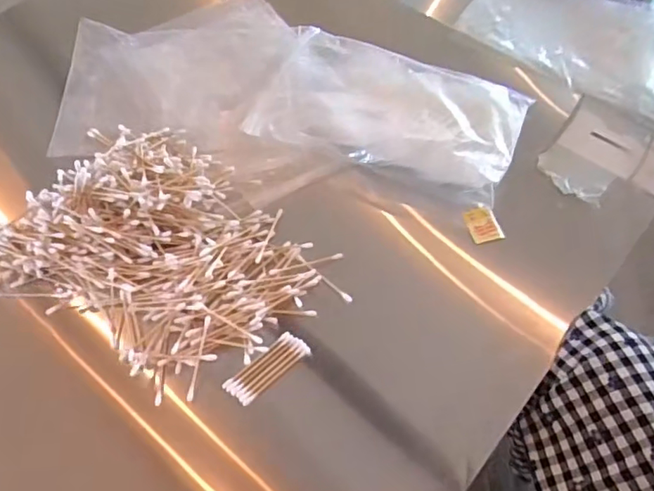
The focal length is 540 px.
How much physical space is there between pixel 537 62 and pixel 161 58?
458 mm

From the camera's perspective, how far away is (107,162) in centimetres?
52.2

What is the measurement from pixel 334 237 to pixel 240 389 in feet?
0.796

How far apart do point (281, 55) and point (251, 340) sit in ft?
1.182

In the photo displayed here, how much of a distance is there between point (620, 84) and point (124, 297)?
0.593 m

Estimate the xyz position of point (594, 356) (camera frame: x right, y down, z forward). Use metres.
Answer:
(0.216, 0.089, 0.436)

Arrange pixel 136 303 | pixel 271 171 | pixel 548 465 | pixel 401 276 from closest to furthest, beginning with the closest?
1. pixel 548 465
2. pixel 136 303
3. pixel 271 171
4. pixel 401 276

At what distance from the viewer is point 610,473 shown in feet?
1.290

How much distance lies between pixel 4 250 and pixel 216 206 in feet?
0.673

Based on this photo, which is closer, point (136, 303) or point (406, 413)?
point (136, 303)

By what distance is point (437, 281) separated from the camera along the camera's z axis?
23.84 inches

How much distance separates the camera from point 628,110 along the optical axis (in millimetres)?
604

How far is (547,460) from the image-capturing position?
43.3cm

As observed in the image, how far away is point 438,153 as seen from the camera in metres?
0.537

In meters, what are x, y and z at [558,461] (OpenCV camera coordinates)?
(0.183, 0.170, 0.426)

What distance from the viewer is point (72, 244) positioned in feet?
1.627

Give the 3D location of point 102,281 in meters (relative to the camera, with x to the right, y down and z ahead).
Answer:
(-0.204, 0.032, 0.491)

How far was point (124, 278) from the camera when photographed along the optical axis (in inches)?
19.65

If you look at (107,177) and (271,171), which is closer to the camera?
(107,177)

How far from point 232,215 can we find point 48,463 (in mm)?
1032

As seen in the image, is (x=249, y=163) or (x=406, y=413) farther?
(x=406, y=413)

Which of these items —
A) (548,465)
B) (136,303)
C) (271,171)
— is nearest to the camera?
(548,465)

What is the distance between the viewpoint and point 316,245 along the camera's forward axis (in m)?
0.641
